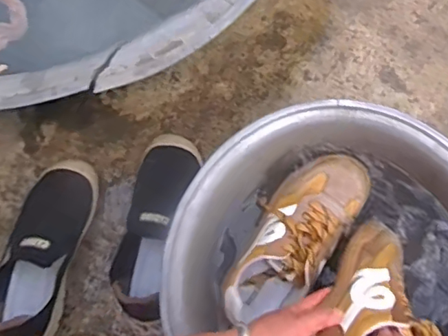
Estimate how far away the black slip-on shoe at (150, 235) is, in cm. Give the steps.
Opposite edges: (178, 135), (128, 316)
Physical size across the view: about 25.4 cm
Size in the image = sqrt((178 - 128)^2 + (316 - 135)^2) = 188 px
Focal length: about 530 px
Distance = focal length * physical size / size in the image = 530 * 25.4 / 188 = 71.6 cm
